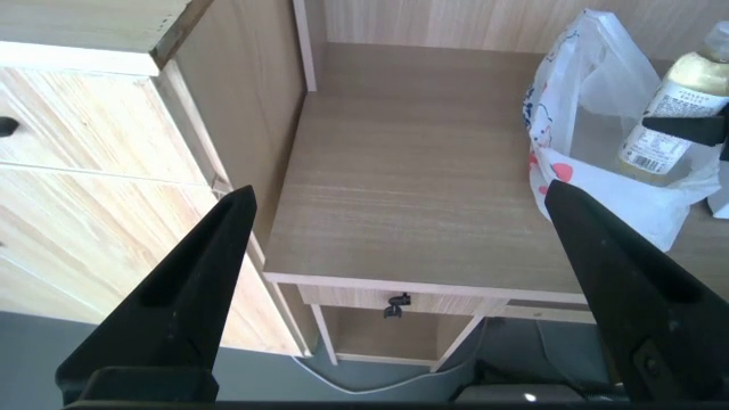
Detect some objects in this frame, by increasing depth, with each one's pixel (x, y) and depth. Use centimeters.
1. wooden drawer cabinet: [134, 117], 30.3 cm
2. white plastic bag: [595, 84], 57.2 cm
3. wooden drawer cabinet: [347, 333], 97.5 cm

